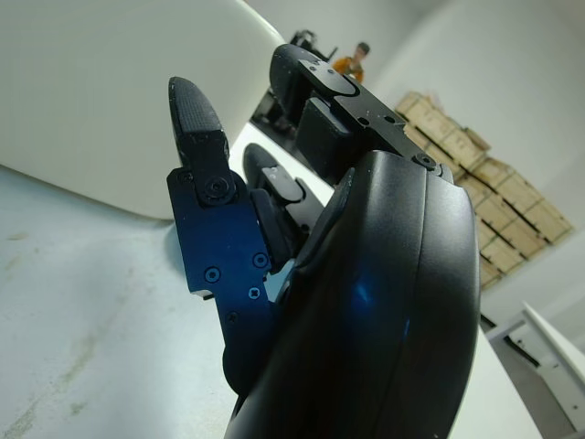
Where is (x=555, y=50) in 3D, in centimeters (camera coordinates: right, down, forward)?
(267.5, -161.0, 257.3)

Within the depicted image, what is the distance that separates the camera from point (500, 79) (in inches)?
110.18

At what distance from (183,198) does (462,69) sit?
12.514ft

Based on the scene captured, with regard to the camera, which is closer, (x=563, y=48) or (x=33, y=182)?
(x=33, y=182)

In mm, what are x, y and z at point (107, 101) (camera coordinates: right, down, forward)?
(-103, -66, 160)

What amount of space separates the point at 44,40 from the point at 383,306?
7.72 inches

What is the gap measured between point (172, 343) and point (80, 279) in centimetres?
6.4

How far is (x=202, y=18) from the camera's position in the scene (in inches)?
5.73

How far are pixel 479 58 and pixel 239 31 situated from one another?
3.738m

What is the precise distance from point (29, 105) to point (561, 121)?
3998 mm

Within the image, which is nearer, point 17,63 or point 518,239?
point 17,63

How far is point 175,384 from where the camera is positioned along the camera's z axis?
14.9 centimetres

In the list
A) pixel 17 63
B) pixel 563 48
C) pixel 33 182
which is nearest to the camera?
pixel 17 63

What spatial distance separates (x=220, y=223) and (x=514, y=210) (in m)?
3.402

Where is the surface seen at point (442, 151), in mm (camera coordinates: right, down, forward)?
(1589, -629, 2724)

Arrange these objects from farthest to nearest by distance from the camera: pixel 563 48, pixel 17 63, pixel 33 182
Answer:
1. pixel 563 48
2. pixel 33 182
3. pixel 17 63

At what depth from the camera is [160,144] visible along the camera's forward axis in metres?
0.182

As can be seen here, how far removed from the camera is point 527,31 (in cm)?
262.8

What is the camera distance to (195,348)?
17.1 cm

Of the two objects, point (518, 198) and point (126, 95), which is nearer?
point (126, 95)

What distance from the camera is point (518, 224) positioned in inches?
104.16

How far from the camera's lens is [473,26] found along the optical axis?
9.279 feet

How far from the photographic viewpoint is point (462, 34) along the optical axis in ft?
9.513
